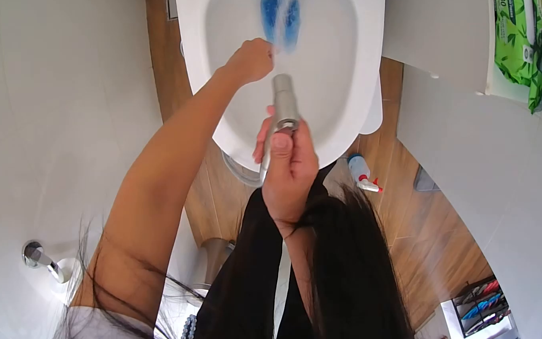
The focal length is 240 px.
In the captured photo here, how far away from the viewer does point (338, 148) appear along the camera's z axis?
18.41 inches

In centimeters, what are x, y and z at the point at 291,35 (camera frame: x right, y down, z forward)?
(5.4, -31.6, 51.5)

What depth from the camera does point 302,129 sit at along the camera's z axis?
23.9cm

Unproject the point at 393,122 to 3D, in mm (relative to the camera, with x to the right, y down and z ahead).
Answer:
(462, -170, 818)

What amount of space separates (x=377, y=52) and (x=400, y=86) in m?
0.481

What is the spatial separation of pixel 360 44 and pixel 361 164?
0.572m

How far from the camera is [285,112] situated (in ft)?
0.689

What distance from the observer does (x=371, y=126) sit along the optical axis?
682mm

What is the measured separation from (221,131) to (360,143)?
595mm

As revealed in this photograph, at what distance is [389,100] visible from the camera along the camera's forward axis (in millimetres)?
783

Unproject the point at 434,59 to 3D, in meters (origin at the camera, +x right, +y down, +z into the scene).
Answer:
(0.513, -0.326, 0.570)

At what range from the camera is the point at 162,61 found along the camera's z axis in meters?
0.730

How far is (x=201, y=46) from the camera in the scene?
381 millimetres

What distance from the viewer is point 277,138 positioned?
0.230 meters

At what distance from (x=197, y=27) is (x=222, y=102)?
7.14 inches

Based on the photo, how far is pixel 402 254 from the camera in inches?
46.94

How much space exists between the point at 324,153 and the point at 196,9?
0.364m
